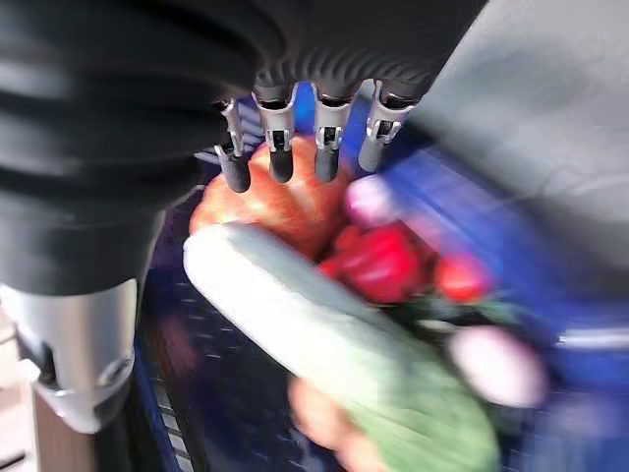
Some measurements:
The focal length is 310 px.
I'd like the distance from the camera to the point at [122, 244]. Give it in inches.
Roughly 2.6 inches

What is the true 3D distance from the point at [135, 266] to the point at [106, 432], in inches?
Roughly 12.8 inches

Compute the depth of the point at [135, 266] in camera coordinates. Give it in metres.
Roughly 0.074 metres

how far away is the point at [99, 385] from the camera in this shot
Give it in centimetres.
Roughly 7.9 centimetres

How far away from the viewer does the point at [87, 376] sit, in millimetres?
Roughly 75 millimetres

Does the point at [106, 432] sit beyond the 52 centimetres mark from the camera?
No

